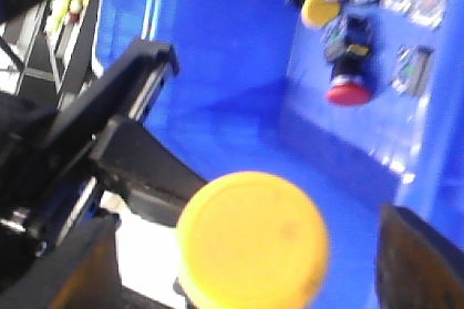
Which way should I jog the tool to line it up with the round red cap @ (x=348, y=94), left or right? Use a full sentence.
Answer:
To grasp the round red cap @ (x=348, y=94), the jaws have to slide right.
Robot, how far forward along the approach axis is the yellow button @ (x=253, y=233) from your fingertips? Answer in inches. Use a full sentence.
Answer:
Ignoring sideways offset, the yellow button @ (x=253, y=233) is ahead of the fingertips along the approach axis by 0.4 in.
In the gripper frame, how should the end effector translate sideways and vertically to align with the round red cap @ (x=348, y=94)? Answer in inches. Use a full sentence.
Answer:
It's 3.6 in to the right and 3.2 in down in the gripper's frame.
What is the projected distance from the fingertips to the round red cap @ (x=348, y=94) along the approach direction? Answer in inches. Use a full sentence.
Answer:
The round red cap @ (x=348, y=94) lies ahead of the gripper tips, along the gripper axis, by 12.9 in.
